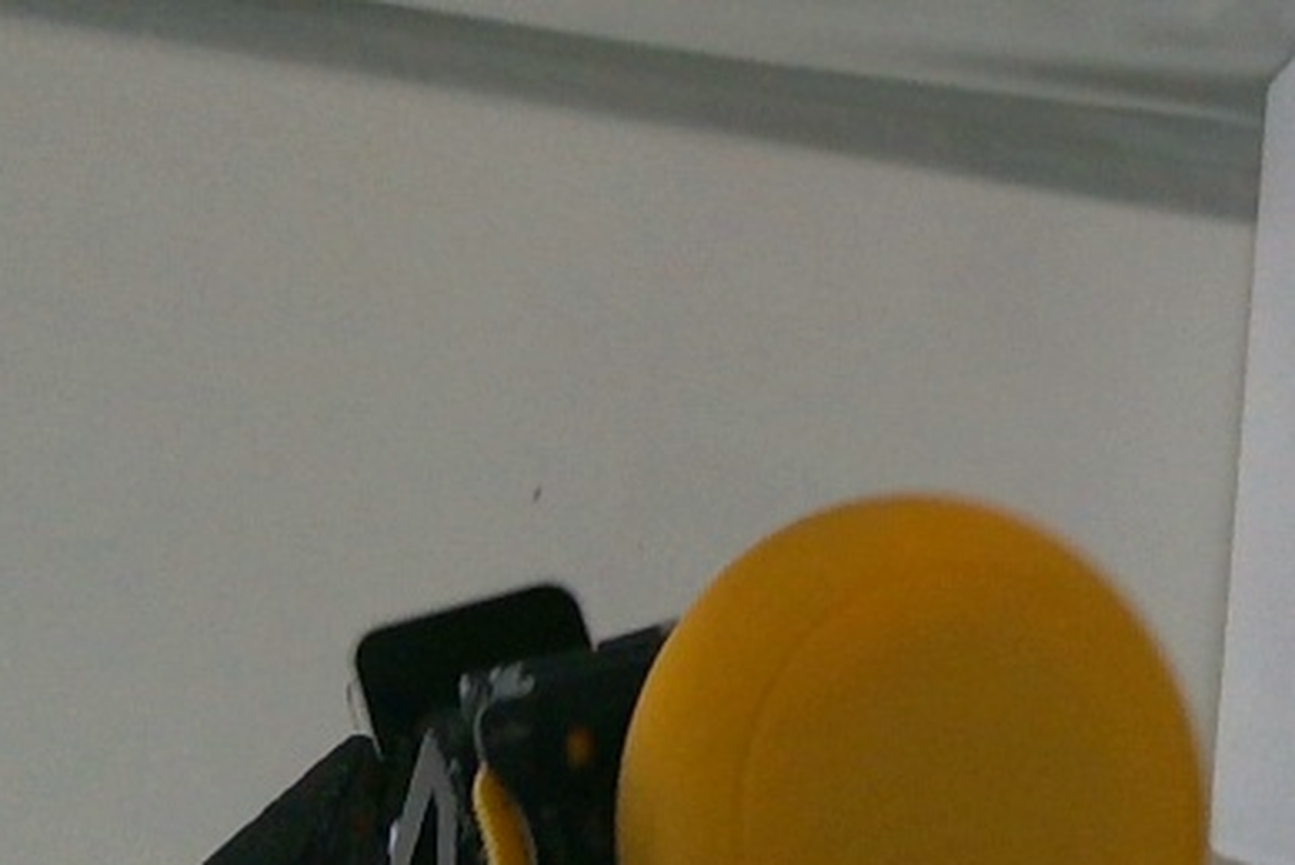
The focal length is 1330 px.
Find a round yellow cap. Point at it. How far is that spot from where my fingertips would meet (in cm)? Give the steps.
Where the fingertips would meet: at (877, 742), depth ≈ 10.0 cm
Round yellow cap: at (906, 809), depth ≈ 8.0 cm
Ahead = object depth - fingertip depth = 8.0 - 10.0 = -2.0 cm
Right of the fingertips ≈ 0.0 cm
Down from the fingertips ≈ -0.1 cm
Total distance = sqrt(ahead^2 + right^2 + down^2) = sqrt((-2.0)^2 + 0.0^2 + (-0.1)^2) = 2.0 cm
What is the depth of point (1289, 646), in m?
0.71
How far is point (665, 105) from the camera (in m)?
0.83
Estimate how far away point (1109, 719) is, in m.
0.08
